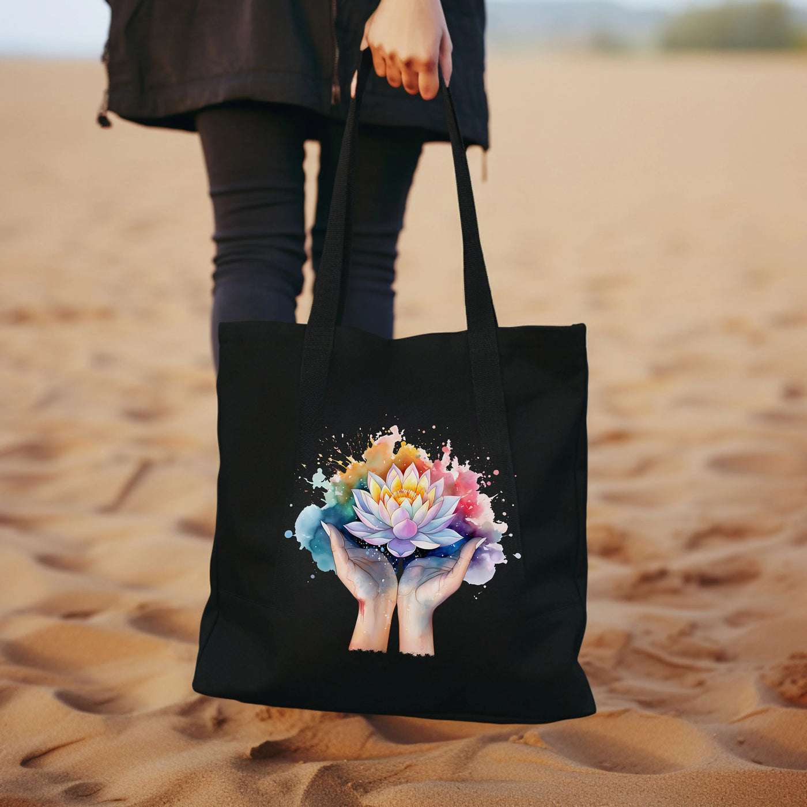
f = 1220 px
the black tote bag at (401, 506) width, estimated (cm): 35.5
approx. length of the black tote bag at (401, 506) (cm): 65.0
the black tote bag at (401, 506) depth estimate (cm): 118.2
